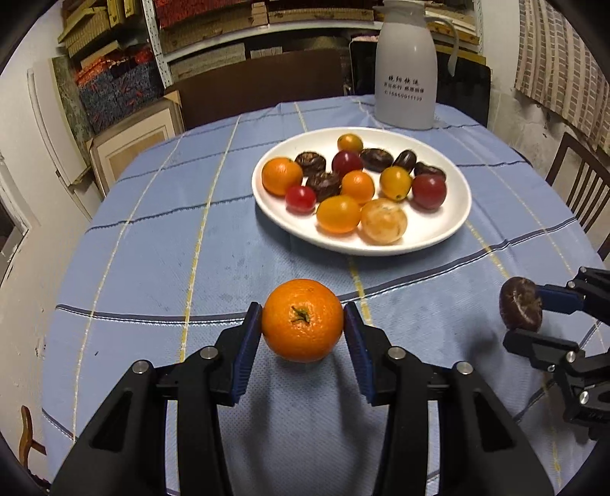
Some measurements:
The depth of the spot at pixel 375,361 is 7 cm.
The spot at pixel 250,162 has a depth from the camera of 36 cm.
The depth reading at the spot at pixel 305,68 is 89 cm.
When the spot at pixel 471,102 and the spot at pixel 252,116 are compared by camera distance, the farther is the spot at pixel 471,102.
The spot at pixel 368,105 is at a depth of 50 cm.
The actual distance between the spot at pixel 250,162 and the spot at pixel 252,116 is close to 27 cm.
